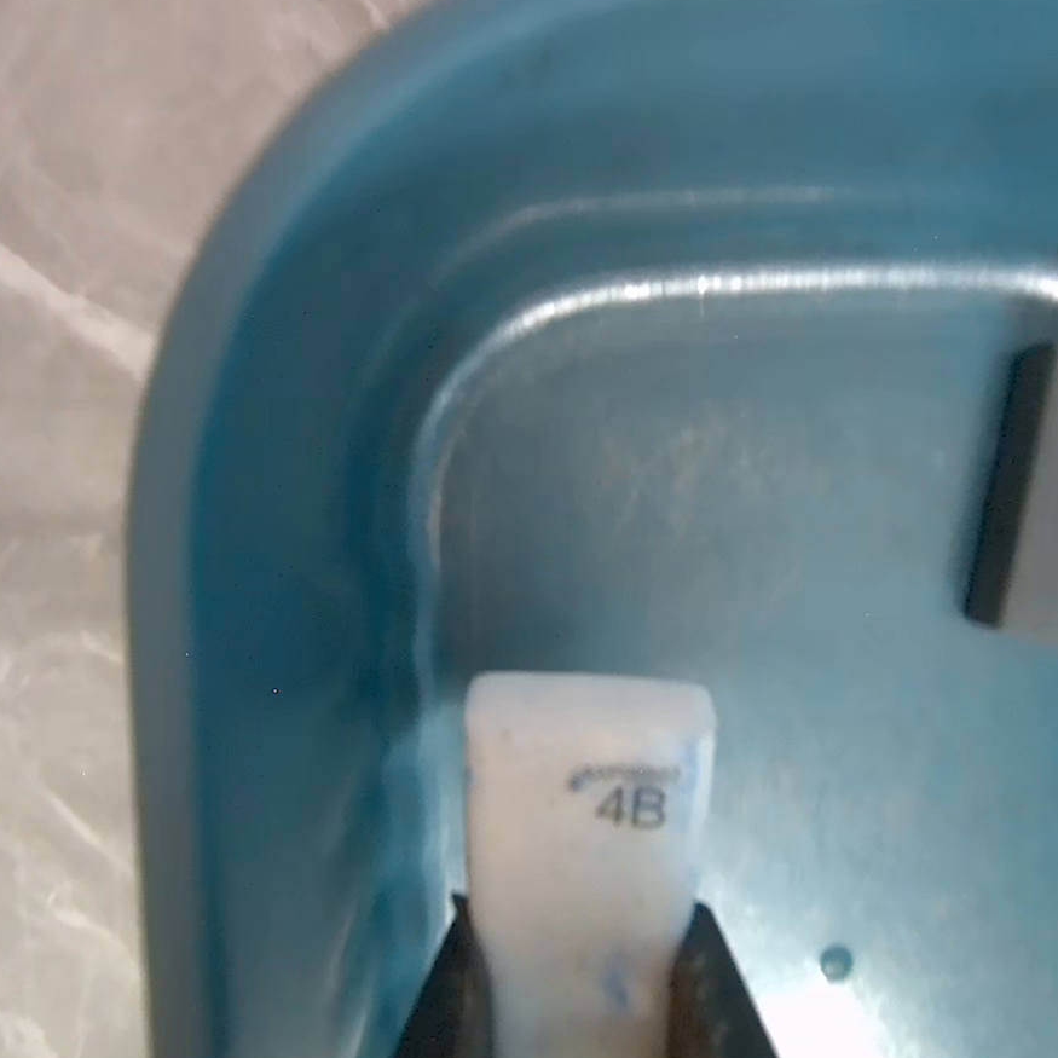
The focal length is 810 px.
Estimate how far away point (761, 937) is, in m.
0.134
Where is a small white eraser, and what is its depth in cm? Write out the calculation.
Pixel: (591, 753)
Edges: (468, 882), (698, 882)
Size in pixels = 698 - 468 = 230 px
Actual size: about 2.3 cm
Distance from the camera = focal length * actual size / size in pixels = 810 * 2.3 / 230 = 8.1 cm
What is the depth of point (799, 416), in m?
0.131
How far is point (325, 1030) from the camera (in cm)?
10.2
